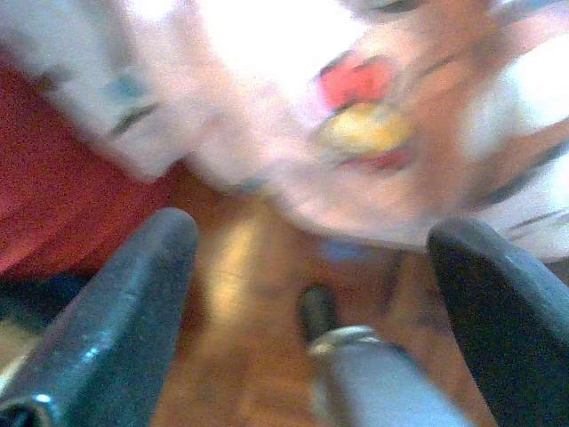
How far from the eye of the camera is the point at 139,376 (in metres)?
0.064

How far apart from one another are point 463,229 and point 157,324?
0.241 feet

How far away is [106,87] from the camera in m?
0.297

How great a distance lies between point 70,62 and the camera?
278mm

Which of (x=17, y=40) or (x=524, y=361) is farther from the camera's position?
(x=17, y=40)

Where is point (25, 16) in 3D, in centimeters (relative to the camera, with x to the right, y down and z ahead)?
(-18.0, -13.6, 24.8)

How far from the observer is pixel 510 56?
17.2 cm

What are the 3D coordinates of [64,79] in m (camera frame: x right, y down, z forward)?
(-0.184, -0.111, 0.297)

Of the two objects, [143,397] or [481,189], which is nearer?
[143,397]

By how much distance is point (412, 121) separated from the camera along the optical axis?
22.8 centimetres

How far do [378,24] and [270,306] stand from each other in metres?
0.523

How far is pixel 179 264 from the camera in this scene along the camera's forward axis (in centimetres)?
8.5

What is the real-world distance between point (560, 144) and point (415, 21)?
0.104 m

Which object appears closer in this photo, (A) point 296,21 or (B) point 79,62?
(A) point 296,21

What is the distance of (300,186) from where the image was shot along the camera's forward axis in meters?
0.307

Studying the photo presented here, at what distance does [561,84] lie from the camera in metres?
0.168

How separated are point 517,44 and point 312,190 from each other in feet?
0.589

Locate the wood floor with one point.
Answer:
(249,357)
